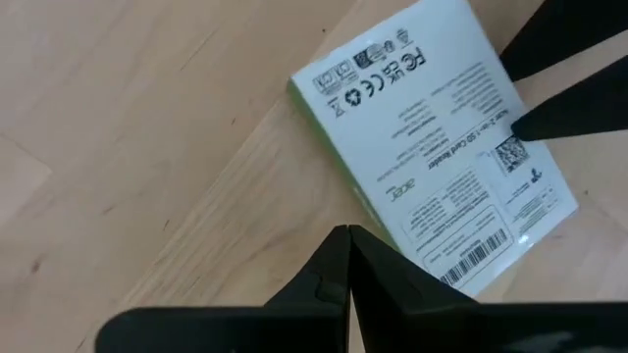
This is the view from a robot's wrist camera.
(1) Where along the depth axis is the point at (34, 196), counting from the camera?
Solution: 111 mm from the camera.
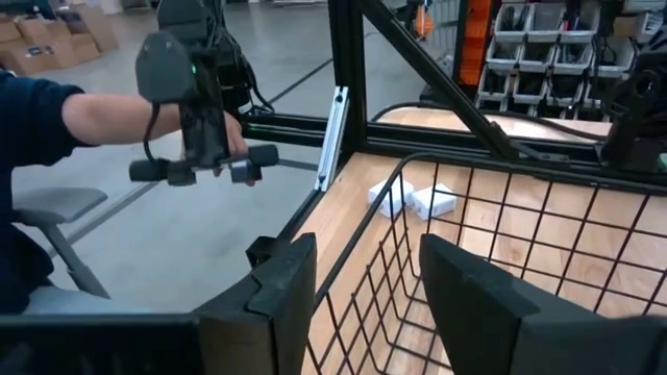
(2) Where along the depth axis is the point at (57, 24), counting from the camera?
Solution: 4517 mm from the camera.
